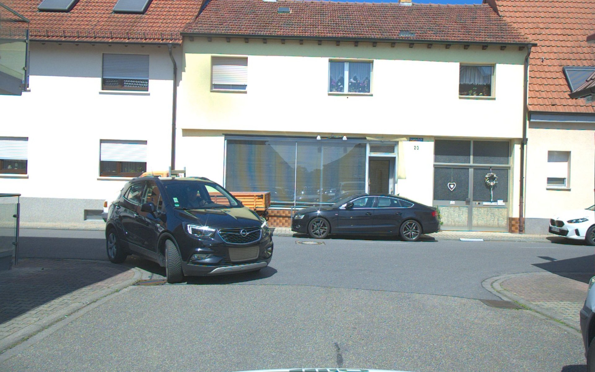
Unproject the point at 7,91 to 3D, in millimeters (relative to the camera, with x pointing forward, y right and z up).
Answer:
(8036, -4737, 1403)

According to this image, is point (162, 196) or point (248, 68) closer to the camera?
point (162, 196)

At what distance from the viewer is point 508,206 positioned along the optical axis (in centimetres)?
1839

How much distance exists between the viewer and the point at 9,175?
59.6ft

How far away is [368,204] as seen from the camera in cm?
1678

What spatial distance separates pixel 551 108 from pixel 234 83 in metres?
11.4

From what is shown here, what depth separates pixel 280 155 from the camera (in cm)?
2225

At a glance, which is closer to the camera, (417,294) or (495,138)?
(417,294)

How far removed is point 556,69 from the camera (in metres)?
19.0

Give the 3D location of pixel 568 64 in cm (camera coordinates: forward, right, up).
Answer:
(1916, 1020, 430)

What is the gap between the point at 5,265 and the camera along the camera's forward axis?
26.8 ft

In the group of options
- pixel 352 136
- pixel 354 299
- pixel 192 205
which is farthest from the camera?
pixel 352 136

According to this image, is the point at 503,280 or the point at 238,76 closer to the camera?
the point at 503,280

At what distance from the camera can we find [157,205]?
9.47m

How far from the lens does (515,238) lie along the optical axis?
16.7m

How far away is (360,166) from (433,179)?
8.84 ft

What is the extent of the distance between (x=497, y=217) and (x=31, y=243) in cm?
1514

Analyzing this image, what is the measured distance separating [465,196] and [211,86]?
10.0 meters

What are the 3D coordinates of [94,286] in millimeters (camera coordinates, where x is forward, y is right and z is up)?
(7448, -3096, -1473)

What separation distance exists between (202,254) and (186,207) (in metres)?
2.05

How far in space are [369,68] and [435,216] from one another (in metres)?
6.23

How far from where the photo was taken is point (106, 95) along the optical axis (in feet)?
59.7

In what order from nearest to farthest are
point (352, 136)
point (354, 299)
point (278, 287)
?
point (354, 299) → point (278, 287) → point (352, 136)
